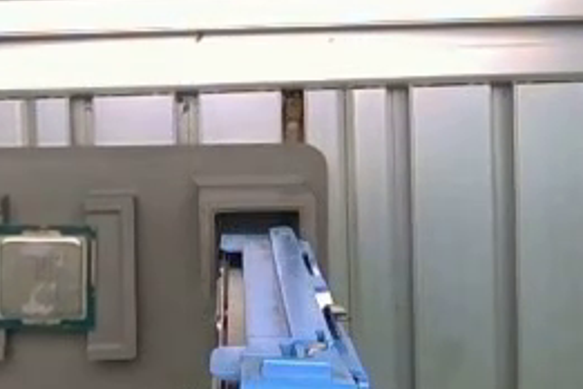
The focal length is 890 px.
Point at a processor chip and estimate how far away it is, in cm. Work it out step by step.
Pixel: (39, 280)
Edges: (43, 229), (43, 327)
Apparent size = 327 − 229 = 98 px
Physical size ≈ 3.5 cm
Depth = focal length × physical size / apparent size = 890 × 3.5 / 98 = 31.8 cm
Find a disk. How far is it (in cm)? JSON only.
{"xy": [282, 316], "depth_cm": 18.2}
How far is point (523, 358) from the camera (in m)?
0.341
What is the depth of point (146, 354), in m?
0.325
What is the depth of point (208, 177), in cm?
32.3
